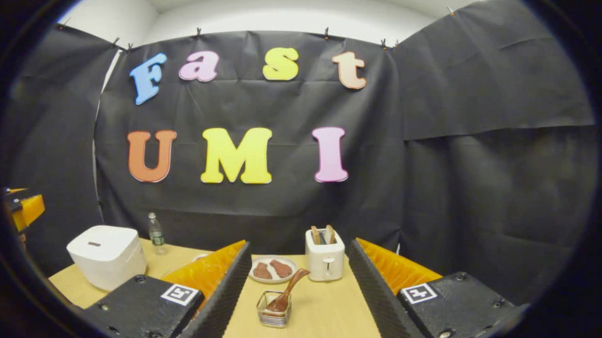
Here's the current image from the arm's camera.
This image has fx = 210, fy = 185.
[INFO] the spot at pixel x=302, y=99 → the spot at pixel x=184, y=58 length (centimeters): 78
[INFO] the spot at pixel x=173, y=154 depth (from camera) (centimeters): 87
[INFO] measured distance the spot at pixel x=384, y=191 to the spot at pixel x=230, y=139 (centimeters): 86
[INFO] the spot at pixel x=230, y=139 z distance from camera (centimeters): 96
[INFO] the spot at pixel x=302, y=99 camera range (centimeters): 101
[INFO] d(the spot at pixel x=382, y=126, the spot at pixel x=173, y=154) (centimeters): 112
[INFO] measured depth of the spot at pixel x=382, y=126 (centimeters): 103
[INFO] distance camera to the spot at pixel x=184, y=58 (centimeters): 86
